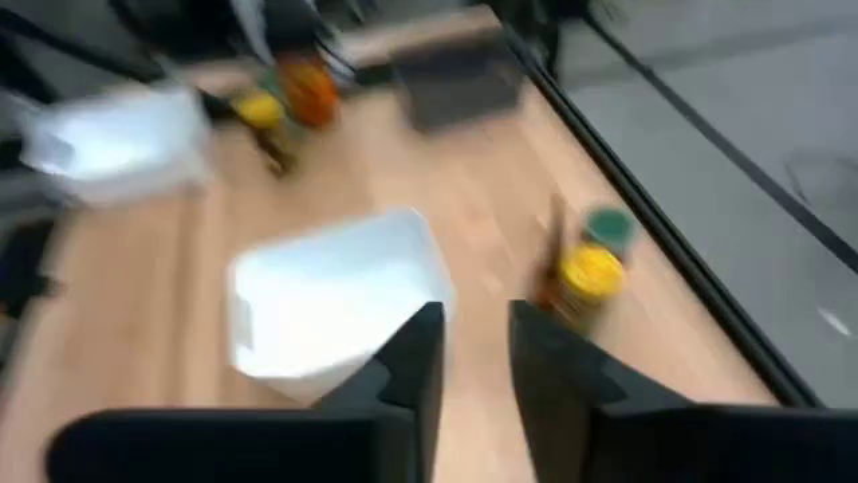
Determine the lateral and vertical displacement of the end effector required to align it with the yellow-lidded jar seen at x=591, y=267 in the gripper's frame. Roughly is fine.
12cm to the right; 9cm down
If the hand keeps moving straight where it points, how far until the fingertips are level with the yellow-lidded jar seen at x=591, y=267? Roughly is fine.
Approx. 23cm
